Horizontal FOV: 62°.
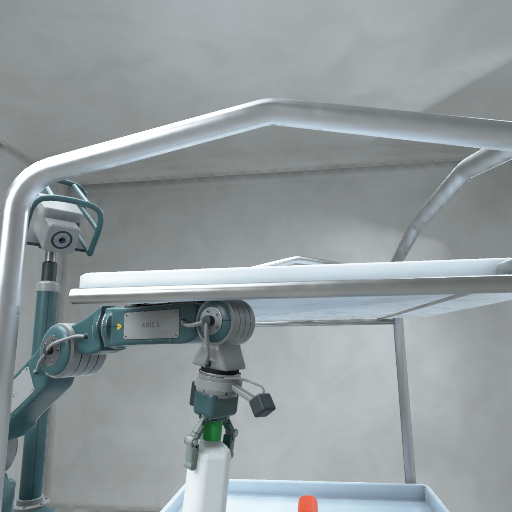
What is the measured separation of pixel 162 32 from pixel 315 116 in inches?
66.85

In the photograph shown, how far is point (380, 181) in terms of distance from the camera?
338.9cm

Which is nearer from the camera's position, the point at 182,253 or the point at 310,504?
the point at 310,504

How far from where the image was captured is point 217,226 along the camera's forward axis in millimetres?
3494

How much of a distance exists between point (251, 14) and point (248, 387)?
2.472m

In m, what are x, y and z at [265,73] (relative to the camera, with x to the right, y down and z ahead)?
(0.050, -0.954, 2.210)

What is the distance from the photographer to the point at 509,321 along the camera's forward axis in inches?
120.71

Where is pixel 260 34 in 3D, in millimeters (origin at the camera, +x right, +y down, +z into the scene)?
(21, -1010, 1927)

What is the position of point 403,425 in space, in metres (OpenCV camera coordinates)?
(0.484, 0.556, 1.387)

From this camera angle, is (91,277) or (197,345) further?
(197,345)

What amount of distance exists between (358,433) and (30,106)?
119.82 inches

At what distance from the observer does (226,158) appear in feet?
10.610

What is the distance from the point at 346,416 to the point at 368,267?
2.848m

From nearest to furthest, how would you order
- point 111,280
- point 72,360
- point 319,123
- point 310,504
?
point 319,123, point 111,280, point 72,360, point 310,504

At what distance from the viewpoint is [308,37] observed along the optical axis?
6.400 feet

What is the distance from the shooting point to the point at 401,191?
335.2 centimetres

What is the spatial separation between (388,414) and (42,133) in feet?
10.130

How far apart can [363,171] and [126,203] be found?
2.012 metres

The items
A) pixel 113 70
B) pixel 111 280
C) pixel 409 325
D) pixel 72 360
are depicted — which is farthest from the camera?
pixel 409 325

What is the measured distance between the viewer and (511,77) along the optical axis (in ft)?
7.460

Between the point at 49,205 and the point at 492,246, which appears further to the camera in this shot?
the point at 492,246

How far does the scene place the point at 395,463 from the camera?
2.984 metres

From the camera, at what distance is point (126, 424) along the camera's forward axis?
10.757 feet
